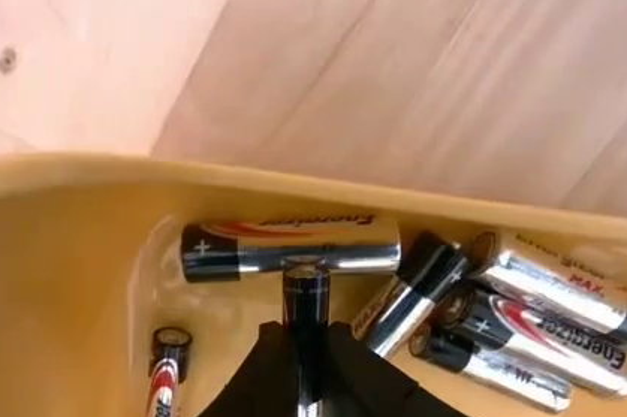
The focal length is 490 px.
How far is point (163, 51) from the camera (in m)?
0.111
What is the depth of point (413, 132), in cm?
11.7
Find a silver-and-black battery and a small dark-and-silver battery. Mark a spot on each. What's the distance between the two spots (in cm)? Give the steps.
Silver-and-black battery: at (231, 250), depth ≈ 10.8 cm
Small dark-and-silver battery: at (530, 272), depth ≈ 11.0 cm
Gap in the image plane ≈ 6.8 cm
Depth gap = 11.0 − 10.8 = 0.2 cm
Total distance = √(gap in the image plane² + depth gap²) = √(6.8² + 0.2²) = 6.8 cm
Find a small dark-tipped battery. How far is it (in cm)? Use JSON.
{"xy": [493, 368], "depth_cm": 12.5}
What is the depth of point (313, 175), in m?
0.120
